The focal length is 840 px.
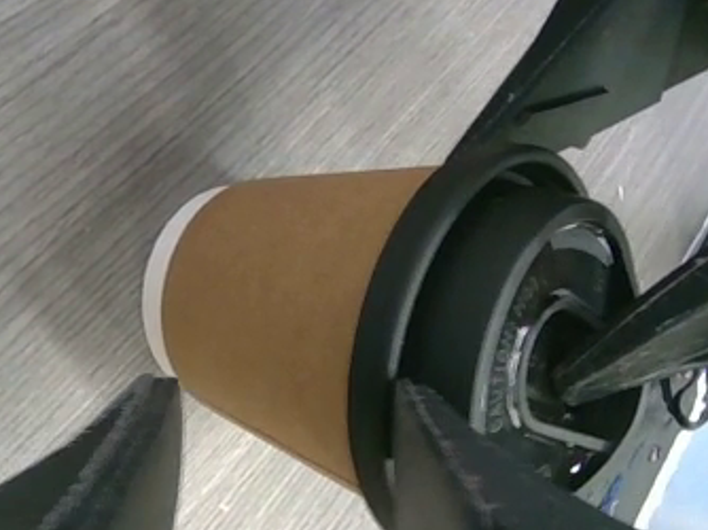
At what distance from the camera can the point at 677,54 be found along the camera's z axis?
0.674ft

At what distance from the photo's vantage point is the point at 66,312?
0.199 metres

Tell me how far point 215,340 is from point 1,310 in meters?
0.051

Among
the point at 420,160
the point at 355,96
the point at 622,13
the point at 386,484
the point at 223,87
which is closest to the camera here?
the point at 386,484

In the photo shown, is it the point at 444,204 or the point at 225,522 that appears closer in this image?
the point at 444,204

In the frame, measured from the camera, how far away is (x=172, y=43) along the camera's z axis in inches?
8.42

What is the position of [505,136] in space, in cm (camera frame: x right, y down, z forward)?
(3.5, -3.0, 19.9)

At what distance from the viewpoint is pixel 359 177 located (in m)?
0.188

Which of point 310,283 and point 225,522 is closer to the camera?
point 310,283

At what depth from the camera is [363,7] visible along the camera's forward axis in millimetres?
270

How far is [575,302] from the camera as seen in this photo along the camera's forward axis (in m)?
0.173

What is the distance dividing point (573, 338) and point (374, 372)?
0.054 meters

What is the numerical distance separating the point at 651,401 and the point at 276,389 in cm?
39.8

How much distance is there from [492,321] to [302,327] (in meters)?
0.037

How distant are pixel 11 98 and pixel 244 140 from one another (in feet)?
0.236

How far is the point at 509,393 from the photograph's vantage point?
0.514 ft

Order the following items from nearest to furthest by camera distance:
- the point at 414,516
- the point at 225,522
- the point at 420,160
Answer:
the point at 414,516, the point at 225,522, the point at 420,160

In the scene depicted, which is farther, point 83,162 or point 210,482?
point 210,482

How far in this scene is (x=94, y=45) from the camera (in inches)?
7.73

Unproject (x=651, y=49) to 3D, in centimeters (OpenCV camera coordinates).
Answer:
(6.9, -5.0, 19.8)

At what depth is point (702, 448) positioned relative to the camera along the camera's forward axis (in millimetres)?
608

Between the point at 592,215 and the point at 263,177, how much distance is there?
0.347ft

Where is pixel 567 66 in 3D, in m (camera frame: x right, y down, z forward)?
(0.047, -0.044, 0.188)
